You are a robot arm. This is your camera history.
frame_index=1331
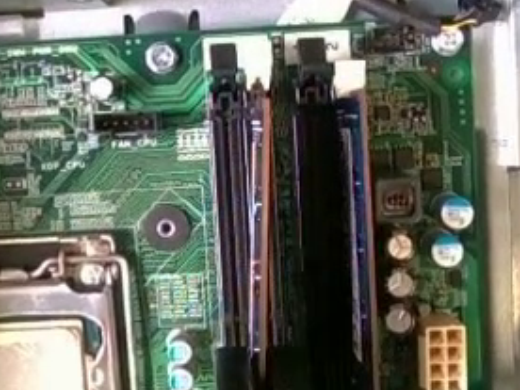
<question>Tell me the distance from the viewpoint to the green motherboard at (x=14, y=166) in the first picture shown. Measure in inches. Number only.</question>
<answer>7.4</answer>
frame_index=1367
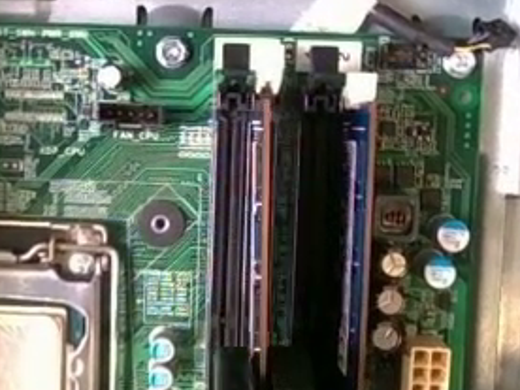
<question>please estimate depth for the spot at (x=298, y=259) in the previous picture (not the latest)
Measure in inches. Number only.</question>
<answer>6.8</answer>
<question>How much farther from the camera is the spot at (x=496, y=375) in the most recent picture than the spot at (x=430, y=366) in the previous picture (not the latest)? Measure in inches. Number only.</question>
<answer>1.1</answer>
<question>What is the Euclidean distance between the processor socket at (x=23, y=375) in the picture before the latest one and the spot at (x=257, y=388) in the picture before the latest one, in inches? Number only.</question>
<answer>2.9</answer>
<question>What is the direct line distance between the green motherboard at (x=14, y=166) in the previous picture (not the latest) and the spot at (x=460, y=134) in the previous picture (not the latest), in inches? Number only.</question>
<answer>4.5</answer>
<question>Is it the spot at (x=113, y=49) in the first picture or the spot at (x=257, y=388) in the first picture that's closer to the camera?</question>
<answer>spot at (x=257, y=388) in the first picture</answer>
